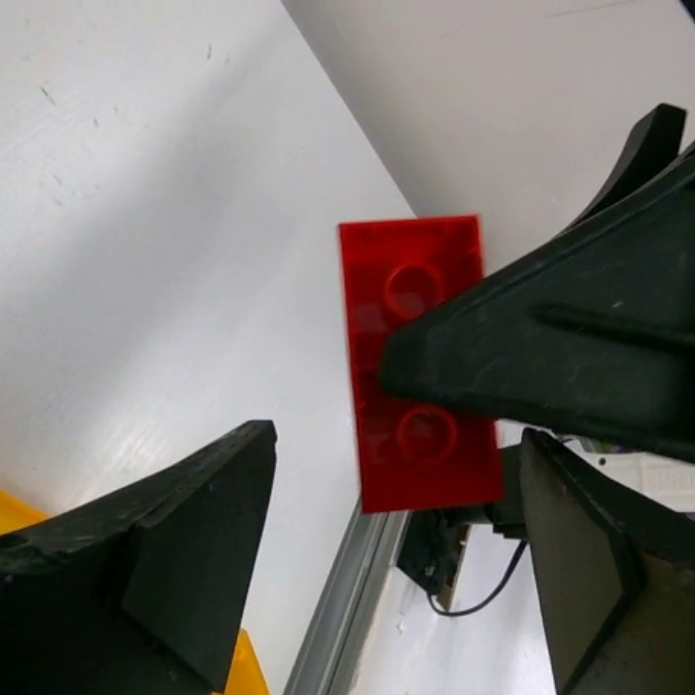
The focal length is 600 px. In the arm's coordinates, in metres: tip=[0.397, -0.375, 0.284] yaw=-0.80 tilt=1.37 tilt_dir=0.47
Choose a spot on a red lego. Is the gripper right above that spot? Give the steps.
Red lego: at (429, 456)
Where the gripper would land: (393, 438)
Gap right in the picture ≈ -0.008 m, ignoring height (the point only appears right of the landing spot because of the viewpoint)
Gap up in the picture ≈ -0.007 m
Picture right, in the arm's axes = (cos(yaw), sin(yaw)) = (cos(-0.80), sin(-0.80)) = (0.697, -0.717)
Picture up, in the arm's axes = (-sin(yaw), cos(yaw)) = (0.717, 0.697)
Move = gap right · picture right + gap up · picture up = -0.008 · (0.697, -0.717) + (-0.007) · (0.717, 0.697) = (-0.011, 0.001) m
Target = tip + move = (0.397, -0.375) + (-0.011, 0.001) = (0.386, -0.374) m
Length of the move = √((-0.011)² + 0.001²) = 0.011 m
Lined up (within 0.02 m)? 0.011 < 0.02, so yes
